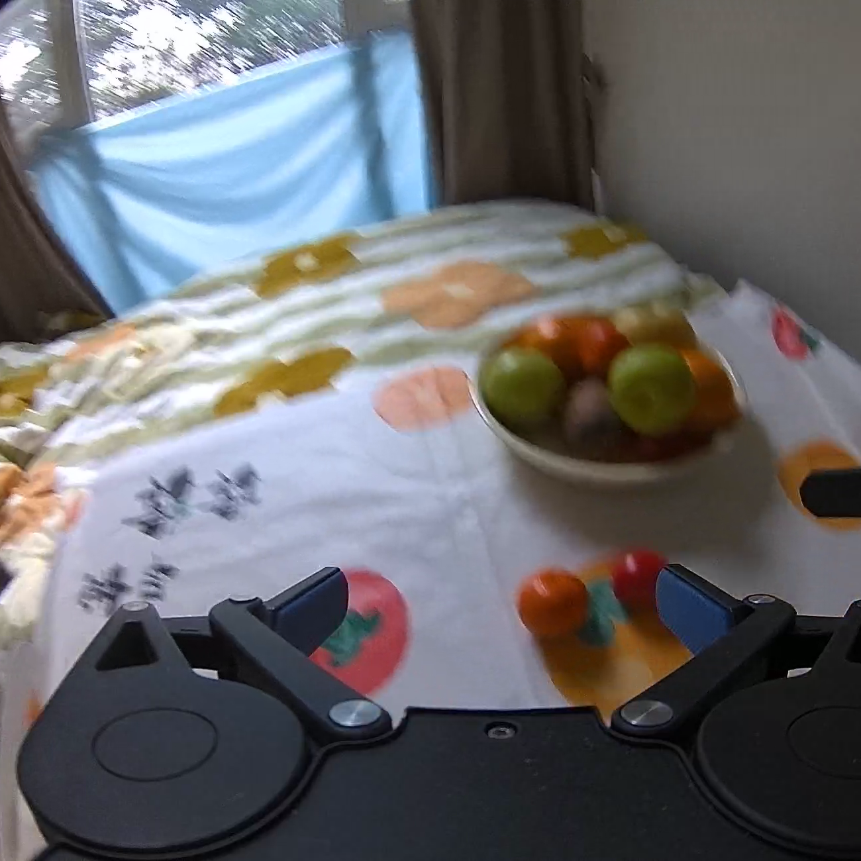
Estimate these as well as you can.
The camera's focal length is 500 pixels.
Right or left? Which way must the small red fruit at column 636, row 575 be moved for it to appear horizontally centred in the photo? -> left
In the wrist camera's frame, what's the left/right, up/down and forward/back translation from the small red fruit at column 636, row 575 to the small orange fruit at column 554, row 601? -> left by 4.5 cm / down by 0.9 cm / back by 1.4 cm
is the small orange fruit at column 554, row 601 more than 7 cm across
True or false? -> false
